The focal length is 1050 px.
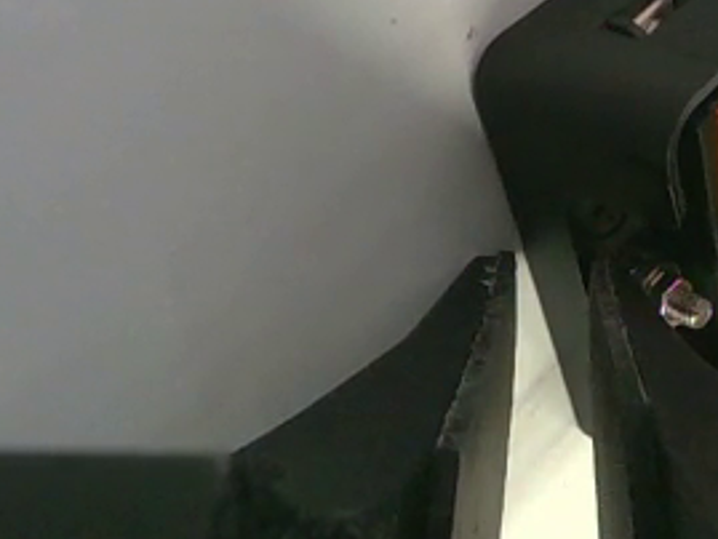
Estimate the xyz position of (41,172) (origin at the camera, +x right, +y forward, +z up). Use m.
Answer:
(-0.029, 0.105, 0.010)

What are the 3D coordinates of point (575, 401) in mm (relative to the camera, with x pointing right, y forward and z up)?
(37, 179, -23)

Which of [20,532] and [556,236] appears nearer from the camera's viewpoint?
[20,532]

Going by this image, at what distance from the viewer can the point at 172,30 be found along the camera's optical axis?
10.7cm

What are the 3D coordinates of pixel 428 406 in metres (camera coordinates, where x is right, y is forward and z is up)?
(0.006, 0.093, -0.012)

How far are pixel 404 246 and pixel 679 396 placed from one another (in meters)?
0.056

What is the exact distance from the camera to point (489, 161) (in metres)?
0.145

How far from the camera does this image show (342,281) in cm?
13.5

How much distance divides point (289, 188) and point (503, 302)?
29 millimetres

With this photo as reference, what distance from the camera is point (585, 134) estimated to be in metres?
0.123

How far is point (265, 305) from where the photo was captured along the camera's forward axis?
12.9 centimetres

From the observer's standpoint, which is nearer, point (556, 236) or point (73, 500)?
point (73, 500)

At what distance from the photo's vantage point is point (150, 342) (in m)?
0.120

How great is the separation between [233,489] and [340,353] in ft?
0.326

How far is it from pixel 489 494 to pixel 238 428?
1.36 inches

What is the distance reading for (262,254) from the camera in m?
0.126

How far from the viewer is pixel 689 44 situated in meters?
0.121

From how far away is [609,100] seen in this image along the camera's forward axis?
0.120 metres

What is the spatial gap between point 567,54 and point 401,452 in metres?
0.064

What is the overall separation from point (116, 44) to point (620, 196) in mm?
61
